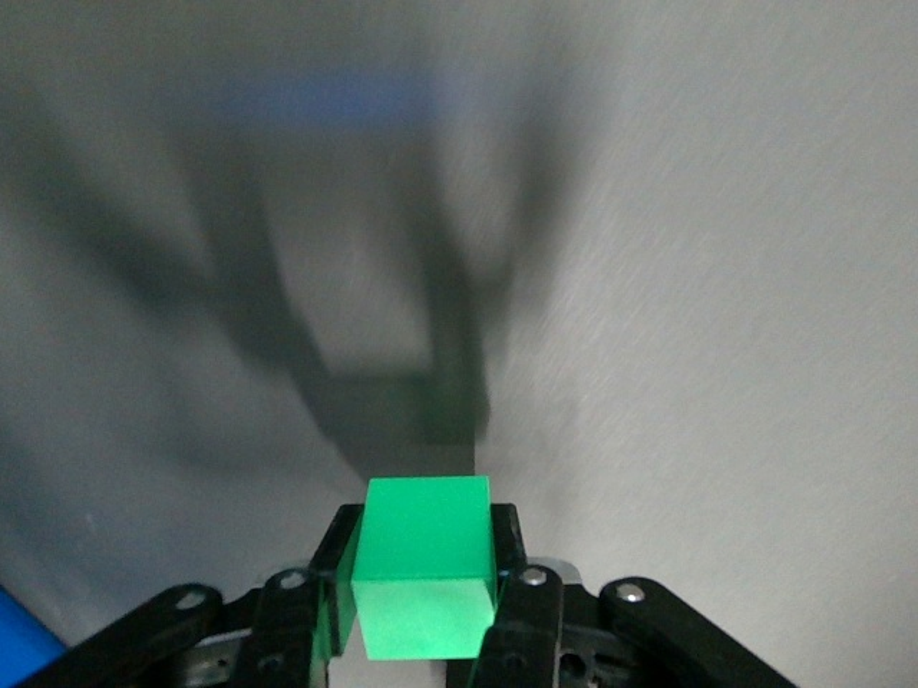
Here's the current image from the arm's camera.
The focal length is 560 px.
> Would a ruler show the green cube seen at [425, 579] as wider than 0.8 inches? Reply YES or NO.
YES
